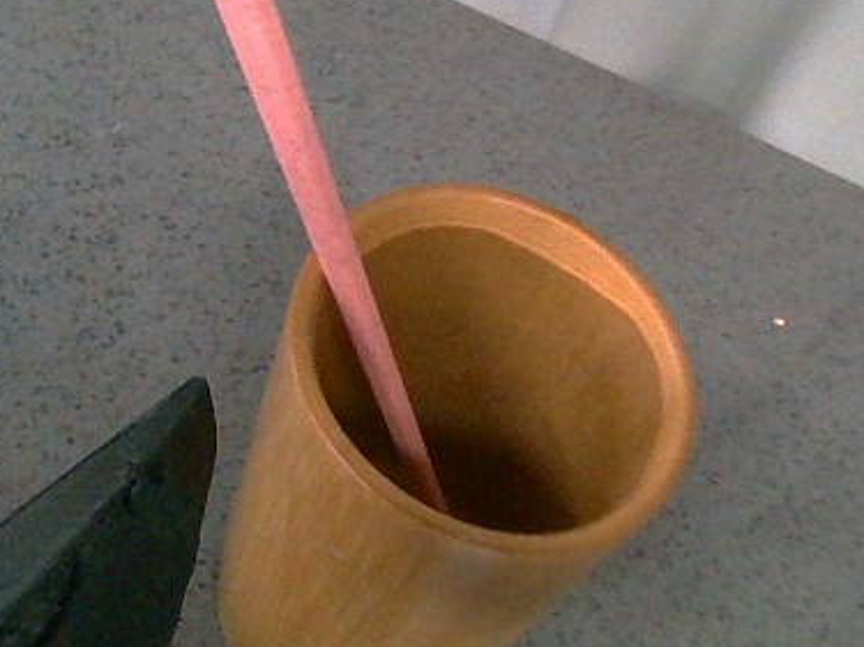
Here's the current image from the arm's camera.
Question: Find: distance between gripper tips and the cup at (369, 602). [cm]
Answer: 9.3 centimeters

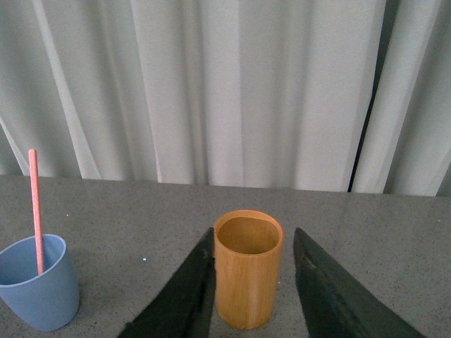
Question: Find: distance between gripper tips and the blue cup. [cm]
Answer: 32.9 centimeters

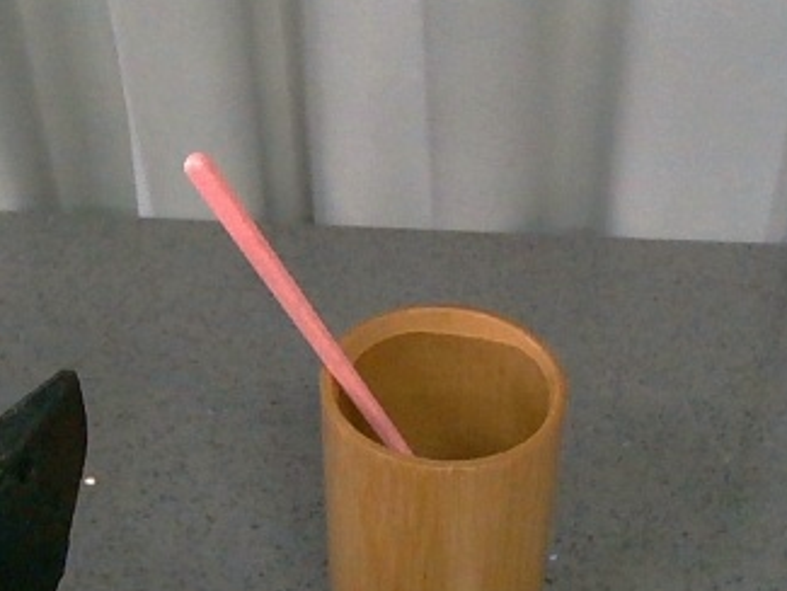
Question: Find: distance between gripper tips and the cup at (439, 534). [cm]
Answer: 22.1 centimeters

